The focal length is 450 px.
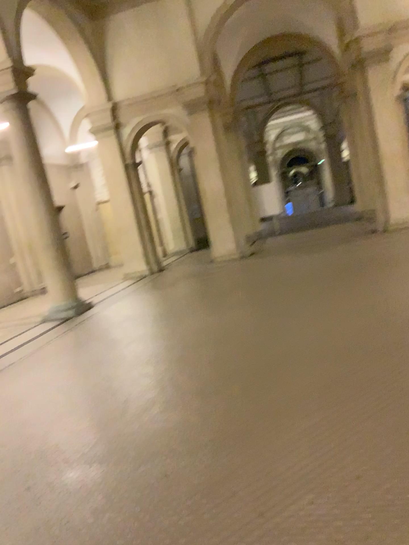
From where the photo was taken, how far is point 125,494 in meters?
2.54

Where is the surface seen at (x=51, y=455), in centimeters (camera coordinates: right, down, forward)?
(-107, 133, 319)

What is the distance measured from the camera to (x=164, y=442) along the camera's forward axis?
3.03m

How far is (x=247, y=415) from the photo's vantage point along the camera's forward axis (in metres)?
3.18

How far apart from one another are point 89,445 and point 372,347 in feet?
8.06

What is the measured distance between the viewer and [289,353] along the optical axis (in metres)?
4.21

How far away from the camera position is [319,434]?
8.98 feet

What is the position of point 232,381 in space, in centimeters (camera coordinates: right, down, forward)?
(24, 97, 385)

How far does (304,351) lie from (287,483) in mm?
1951

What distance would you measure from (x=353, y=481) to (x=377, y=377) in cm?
126

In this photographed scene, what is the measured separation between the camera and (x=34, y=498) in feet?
8.85

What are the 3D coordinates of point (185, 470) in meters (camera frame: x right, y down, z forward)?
(-0.11, 1.19, 2.64)

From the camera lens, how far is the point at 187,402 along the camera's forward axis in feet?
11.8

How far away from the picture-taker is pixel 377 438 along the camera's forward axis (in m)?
2.58

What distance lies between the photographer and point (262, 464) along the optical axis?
2.55 metres
